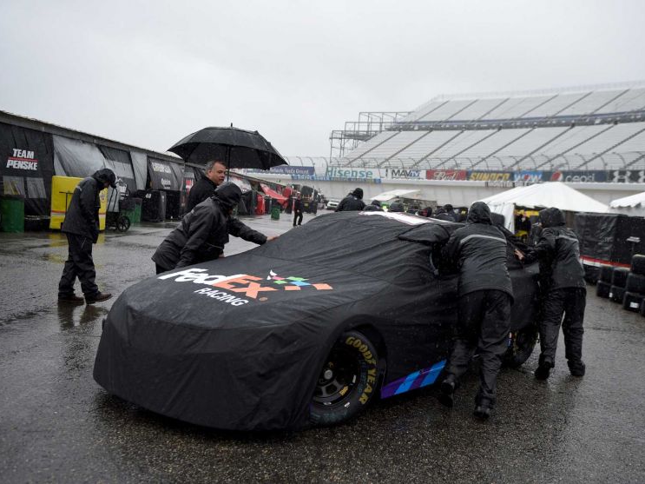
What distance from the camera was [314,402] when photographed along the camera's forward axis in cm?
302

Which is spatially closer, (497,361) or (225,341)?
(225,341)

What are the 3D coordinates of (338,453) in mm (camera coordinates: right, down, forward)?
(90, 1205, 2785)

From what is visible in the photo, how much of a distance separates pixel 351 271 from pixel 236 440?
1.41 m

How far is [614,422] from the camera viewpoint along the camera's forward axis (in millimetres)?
3646

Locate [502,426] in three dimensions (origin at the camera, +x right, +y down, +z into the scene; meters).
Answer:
(1.26, 1.29, 3.41)

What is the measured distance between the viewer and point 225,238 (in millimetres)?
4660

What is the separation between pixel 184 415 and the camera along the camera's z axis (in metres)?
2.71

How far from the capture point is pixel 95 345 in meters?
4.39

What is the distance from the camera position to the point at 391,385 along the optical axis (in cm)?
331

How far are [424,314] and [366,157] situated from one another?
2079 inches

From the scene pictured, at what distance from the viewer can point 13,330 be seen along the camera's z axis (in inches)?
181

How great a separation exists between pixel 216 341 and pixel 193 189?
11.1ft

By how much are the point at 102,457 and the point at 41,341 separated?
230 centimetres

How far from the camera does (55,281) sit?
272 inches

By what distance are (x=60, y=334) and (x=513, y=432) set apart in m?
4.03

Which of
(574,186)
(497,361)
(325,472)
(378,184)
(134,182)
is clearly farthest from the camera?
(378,184)

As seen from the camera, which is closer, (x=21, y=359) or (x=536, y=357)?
(x=21, y=359)

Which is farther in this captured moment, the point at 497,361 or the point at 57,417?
the point at 497,361

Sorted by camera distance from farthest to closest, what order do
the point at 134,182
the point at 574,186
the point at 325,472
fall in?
the point at 574,186
the point at 134,182
the point at 325,472

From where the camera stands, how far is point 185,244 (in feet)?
14.8

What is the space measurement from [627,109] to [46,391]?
52207mm

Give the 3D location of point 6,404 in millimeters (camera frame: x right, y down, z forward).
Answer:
(-1963, 1008, 3045)
